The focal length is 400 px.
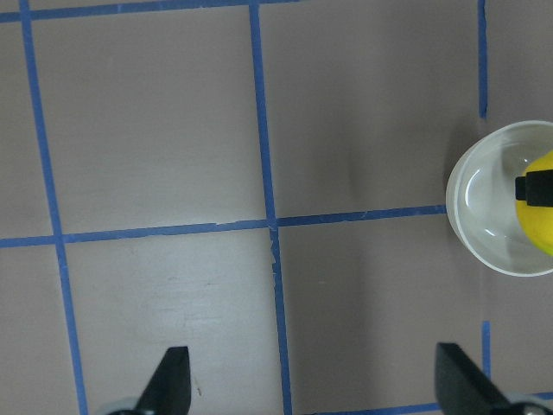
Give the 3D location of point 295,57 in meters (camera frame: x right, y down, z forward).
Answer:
(0.018, -0.162, 0.428)

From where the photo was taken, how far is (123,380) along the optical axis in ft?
1.531

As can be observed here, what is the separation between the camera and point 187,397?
14.3 centimetres

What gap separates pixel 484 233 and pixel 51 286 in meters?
0.488

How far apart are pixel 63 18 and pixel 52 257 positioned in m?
0.257

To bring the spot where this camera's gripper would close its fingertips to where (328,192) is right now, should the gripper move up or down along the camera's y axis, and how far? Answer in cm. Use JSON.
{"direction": "up", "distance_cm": 7.6}

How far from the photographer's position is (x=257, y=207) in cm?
44.7

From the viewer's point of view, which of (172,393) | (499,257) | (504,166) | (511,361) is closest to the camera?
(172,393)

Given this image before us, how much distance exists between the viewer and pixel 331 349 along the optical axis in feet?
1.536

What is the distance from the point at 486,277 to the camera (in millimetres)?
464

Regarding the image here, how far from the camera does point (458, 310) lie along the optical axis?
46.7cm

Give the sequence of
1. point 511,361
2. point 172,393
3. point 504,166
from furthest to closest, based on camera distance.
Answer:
point 511,361 > point 504,166 > point 172,393

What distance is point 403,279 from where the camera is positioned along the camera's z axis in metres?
0.461

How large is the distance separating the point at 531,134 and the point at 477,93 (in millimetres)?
77

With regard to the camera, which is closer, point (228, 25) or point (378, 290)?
point (228, 25)

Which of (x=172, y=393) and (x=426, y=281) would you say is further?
(x=426, y=281)

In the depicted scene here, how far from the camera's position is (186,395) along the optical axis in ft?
0.463

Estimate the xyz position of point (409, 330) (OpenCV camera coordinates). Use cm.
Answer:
(15.3, 14.2, 46.8)

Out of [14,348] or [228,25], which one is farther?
[14,348]

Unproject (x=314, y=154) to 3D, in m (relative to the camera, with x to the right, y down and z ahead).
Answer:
(0.039, -0.060, 0.441)

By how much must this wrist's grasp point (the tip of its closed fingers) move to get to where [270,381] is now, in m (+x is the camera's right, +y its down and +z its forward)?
(-0.023, 0.145, 0.311)

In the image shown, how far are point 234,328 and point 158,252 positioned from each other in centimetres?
12.2

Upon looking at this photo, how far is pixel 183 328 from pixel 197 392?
8.0cm

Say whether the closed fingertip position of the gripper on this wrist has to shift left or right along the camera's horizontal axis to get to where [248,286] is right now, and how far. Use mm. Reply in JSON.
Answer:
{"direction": "left", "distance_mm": 47}

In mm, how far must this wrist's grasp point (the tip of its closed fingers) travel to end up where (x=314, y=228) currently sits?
294

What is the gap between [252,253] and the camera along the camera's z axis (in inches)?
17.82

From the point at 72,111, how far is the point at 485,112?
450 mm
